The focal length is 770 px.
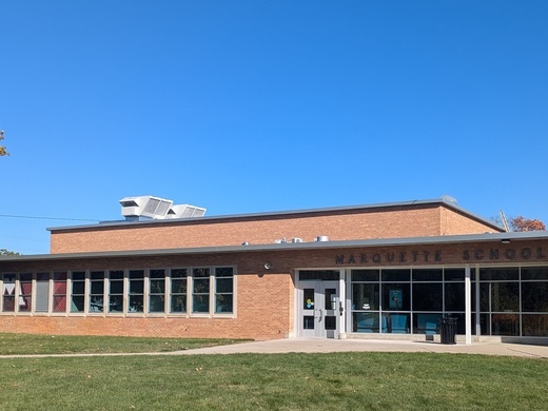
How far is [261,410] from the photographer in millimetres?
10694

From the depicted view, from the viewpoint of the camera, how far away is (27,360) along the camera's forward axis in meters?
17.6

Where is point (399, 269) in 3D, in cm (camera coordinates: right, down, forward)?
(429, 217, 2617)

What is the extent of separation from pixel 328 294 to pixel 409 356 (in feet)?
31.6

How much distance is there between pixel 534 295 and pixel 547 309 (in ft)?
1.84

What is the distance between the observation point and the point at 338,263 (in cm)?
2645

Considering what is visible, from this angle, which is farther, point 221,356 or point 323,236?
point 323,236

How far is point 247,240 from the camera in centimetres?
3419

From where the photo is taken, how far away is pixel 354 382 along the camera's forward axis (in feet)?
43.2

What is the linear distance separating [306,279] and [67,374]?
13872 millimetres

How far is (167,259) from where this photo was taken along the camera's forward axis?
3023cm

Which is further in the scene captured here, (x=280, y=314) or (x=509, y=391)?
(x=280, y=314)

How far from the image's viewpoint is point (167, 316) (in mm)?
29810

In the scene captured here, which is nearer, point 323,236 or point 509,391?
point 509,391

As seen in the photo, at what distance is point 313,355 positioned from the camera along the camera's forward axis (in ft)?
59.4

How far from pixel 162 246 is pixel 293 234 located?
749 cm

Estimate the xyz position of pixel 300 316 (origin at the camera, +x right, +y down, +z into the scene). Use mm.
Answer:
(952, 3927, 27250)

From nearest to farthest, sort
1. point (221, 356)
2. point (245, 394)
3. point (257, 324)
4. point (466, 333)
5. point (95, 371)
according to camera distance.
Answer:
point (245, 394) < point (95, 371) < point (221, 356) < point (466, 333) < point (257, 324)

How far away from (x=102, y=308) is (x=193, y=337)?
16.9 ft

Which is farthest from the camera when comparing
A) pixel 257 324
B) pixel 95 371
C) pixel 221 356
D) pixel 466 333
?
pixel 257 324

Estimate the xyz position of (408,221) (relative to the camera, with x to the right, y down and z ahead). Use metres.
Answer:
(5.26, 0.64, 30.12)

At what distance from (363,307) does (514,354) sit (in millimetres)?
8503

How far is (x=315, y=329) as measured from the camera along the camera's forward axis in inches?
1063
